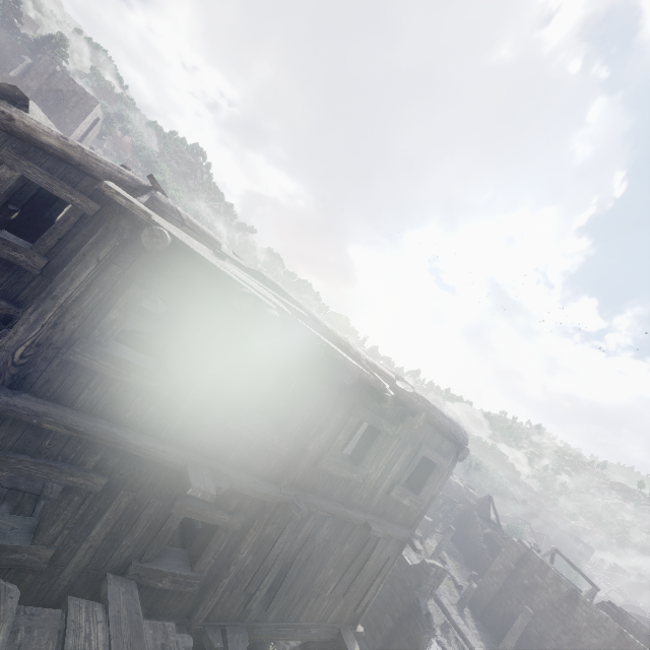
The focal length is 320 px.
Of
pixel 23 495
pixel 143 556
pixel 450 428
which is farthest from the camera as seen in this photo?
pixel 450 428

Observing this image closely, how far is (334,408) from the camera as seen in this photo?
6238mm

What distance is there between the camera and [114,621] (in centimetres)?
410

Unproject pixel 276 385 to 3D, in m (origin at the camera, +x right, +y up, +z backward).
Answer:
(-1.19, -1.49, -8.00)

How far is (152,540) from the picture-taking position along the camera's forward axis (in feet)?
16.8

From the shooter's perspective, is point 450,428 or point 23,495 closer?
point 23,495

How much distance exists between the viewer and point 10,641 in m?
3.27

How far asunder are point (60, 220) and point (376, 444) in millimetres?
7140

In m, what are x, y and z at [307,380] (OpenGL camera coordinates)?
(-0.31, -0.98, -5.73)

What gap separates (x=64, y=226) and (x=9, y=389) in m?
2.99

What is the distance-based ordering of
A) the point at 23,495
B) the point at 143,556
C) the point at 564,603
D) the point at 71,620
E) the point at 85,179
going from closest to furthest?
1. the point at 71,620
2. the point at 143,556
3. the point at 85,179
4. the point at 23,495
5. the point at 564,603

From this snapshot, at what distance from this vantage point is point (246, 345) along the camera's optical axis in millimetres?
5145

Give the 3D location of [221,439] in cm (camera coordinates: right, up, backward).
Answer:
(-169, -187, -532)

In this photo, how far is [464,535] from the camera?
38.3 meters

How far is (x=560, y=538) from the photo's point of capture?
78.3m

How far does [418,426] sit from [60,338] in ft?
22.1

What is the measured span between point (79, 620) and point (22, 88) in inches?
2131

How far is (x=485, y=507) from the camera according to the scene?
49.1 m

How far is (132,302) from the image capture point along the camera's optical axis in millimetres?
4207

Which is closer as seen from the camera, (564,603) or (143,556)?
(143,556)

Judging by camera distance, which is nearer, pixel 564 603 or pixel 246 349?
pixel 246 349

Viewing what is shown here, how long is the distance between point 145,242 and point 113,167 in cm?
367

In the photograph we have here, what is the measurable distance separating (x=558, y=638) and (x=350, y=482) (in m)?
28.9
